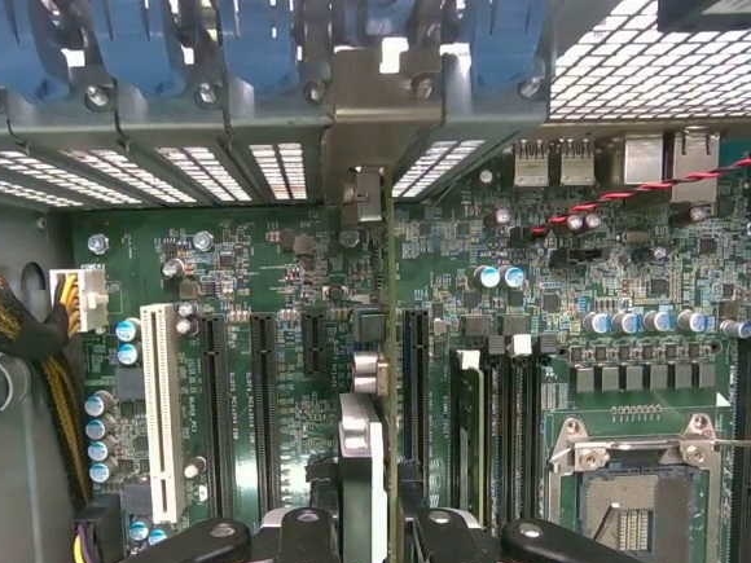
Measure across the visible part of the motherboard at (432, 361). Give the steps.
Actual size ≈ 27.4 cm
Endpoints: (84, 338), (735, 382)
Apparent size = sqrt((735 - 84)^2 + (382 - 338)^2) = 652 px
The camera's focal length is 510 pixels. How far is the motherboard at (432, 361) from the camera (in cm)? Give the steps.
Distance from the camera = focal length * actual size / apparent size = 510 * 27.4 / 652 = 21.4 cm
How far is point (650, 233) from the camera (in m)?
0.210
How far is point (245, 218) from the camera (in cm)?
20.4
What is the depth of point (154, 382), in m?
0.197
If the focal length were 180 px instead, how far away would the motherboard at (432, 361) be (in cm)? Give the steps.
Distance from the camera = focal length * actual size / apparent size = 180 * 27.4 / 652 = 7.6 cm
